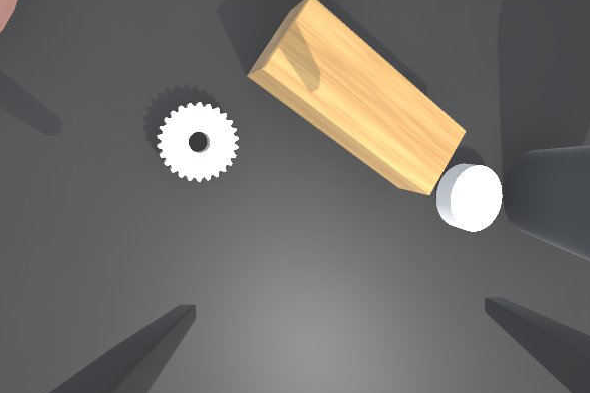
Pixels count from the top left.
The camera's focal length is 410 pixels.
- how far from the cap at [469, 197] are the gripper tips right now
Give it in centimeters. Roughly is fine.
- The separation between the fingertips and the cap at [469, 197] measures 16cm.
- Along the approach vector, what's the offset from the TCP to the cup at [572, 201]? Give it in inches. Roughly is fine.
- The approach depth from the fingertips to the cup at [572, 201] is about 4in.
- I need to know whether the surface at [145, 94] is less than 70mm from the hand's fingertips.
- no
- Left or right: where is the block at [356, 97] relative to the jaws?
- To reach the block at [356, 97], the hand has to go right.
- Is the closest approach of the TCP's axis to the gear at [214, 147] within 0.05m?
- no
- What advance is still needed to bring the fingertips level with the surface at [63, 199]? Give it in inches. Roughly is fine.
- Moving straight along its axis, the tool tip reaches the level of the surface at [63, 199] after 2in.
